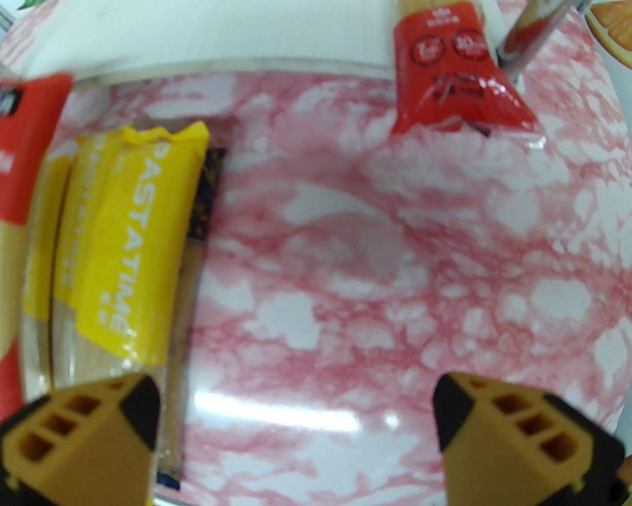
Sweeping a sheet leftward across the whole view, which ends up covered first: the red spaghetti pack at (451, 85) or the yellow spaghetti pack at (126, 297)? -> the red spaghetti pack
From the camera's view, which side of the red spaghetti pack at (451, 85) should I push, right or left, to slide it toward the yellow spaghetti pack at (126, 297)? -> right
